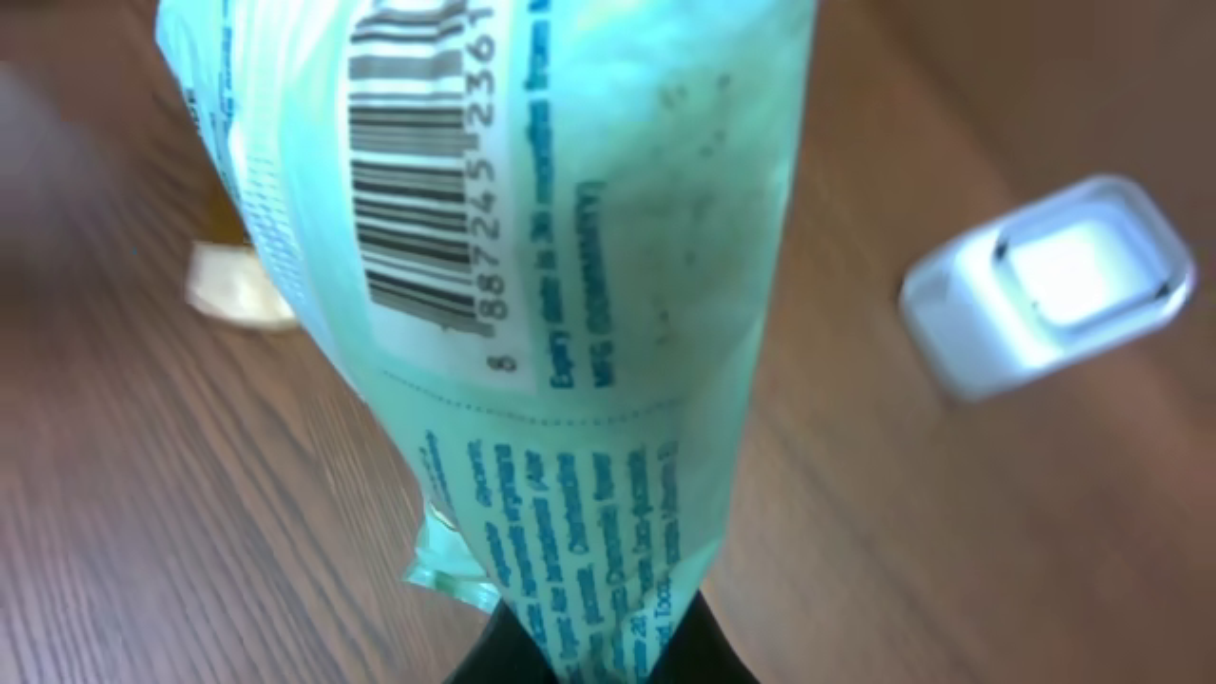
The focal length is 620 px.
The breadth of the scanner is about 3.8 inches.
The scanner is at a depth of 14.5 inches.
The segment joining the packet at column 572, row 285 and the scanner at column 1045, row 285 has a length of 16.4 inches.
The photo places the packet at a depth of 2.1 inches.
